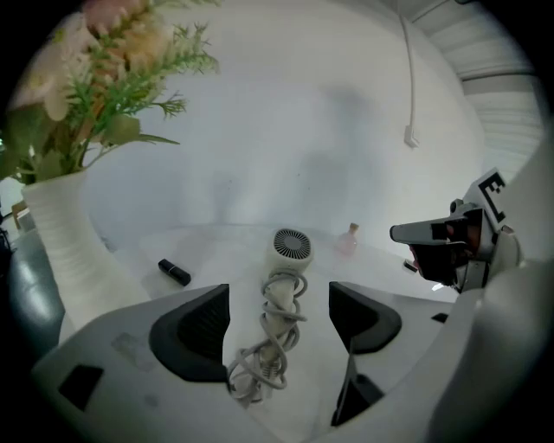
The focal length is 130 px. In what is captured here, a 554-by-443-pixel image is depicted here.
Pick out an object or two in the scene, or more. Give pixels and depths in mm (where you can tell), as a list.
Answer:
- small black tube [174,272]: 189 mm
- hair dryer [290,250]

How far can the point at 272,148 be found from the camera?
0.421m

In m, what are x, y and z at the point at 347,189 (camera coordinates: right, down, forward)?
(0.282, -0.127, 0.495)

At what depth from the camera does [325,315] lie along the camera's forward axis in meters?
0.199

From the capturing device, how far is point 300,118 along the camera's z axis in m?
0.388

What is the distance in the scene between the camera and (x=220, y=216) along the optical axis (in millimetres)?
496

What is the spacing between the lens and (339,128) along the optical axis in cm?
40.5

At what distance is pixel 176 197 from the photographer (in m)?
0.450

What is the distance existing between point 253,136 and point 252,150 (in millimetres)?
49

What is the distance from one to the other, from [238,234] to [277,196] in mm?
201

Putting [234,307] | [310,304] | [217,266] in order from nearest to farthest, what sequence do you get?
[234,307], [310,304], [217,266]

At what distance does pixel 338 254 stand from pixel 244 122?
55.9cm

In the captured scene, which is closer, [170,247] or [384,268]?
[170,247]

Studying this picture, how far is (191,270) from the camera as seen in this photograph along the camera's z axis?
0.732ft

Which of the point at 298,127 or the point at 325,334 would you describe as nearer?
the point at 325,334

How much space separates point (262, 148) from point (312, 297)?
46.2cm

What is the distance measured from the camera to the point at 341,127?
1.324 ft

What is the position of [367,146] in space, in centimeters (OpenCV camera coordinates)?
(36.1, -30.4, 43.3)
